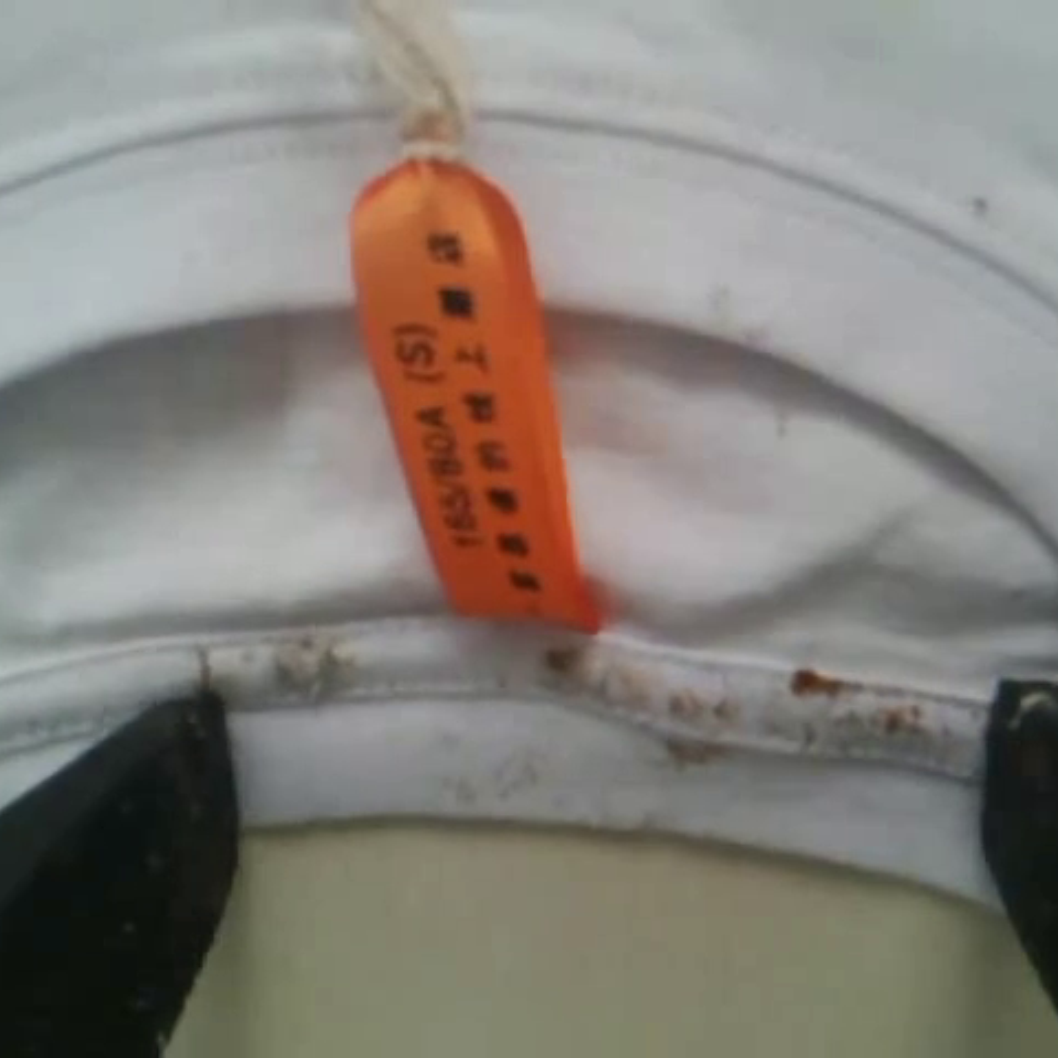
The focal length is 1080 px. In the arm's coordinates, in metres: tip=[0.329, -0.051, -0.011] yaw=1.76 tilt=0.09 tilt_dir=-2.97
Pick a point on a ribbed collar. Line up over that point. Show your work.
Ribbed collar: at (622, 761)
Spot straight below the gripper: (608, 757)
Error right in the image ≈ 0.002 m
Error up in the image ≈ -0.001 m
Image right, in the arm's axes = (cos(yaw), sin(yaw)) = (cos(1.76), sin(1.76)) = (-0.188, 0.982)
Image up, in the arm's axes = (-sin(yaw), cos(yaw)) = (-0.982, -0.188)
Move = error right × image right + error up × image up = 0.002 × (-0.188, 0.982) + (-0.001) × (-0.982, -0.188) = (0.001, 0.002) m
New position = tip + move = (0.329, -0.051) + (0.001, 0.002) = (0.330, -0.049) m
Distance to move = √(0.001² + 0.002²) = 0.002 m
Lined up before moving (within 0.02 m)? 0.002 < 0.02, so yes
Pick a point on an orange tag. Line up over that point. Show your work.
Orange tag: at (468, 395)
Spot straight below the gripper: (608, 757)
Error right in the image ≈ -0.013 m
Error up in the image ≈ 0.043 m
Image right, in the arm's axes = (cos(yaw), sin(yaw)) = (cos(1.76), sin(1.76)) = (-0.188, 0.982)
Image up, in the arm's axes = (-sin(yaw), cos(yaw)) = (-0.982, -0.188)
Move = error right × image right + error up × image up = -0.013 × (-0.188, 0.982) + 0.043 × (-0.982, -0.188) = (-0.040, -0.021) m
New position = tip + move = (0.329, -0.051) + (-0.040, -0.021) = (0.289, -0.072) m
Distance to move = √((-0.040)² + (-0.021)²) = 0.045 m
Lined up before moving (within 0.02 m)? 0.045 ≥ 0.02, so no
